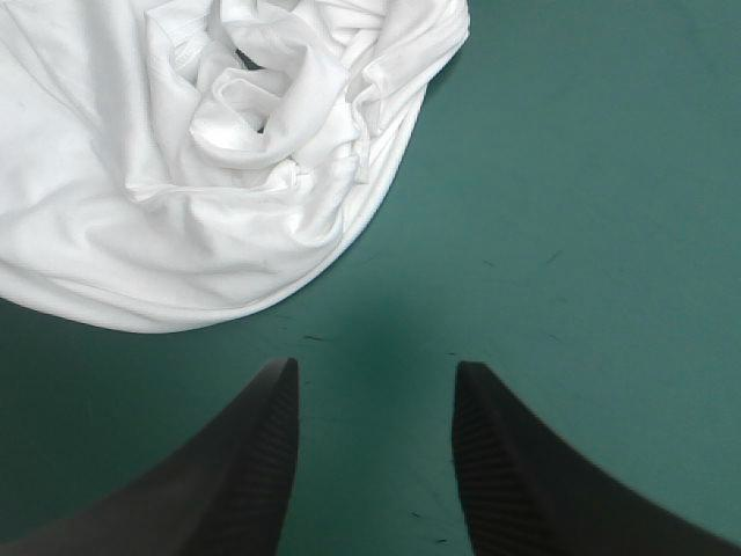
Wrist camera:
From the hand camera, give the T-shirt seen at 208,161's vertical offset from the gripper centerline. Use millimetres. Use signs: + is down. -11
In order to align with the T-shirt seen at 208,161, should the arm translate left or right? left
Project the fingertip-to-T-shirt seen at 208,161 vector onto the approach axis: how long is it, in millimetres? 192
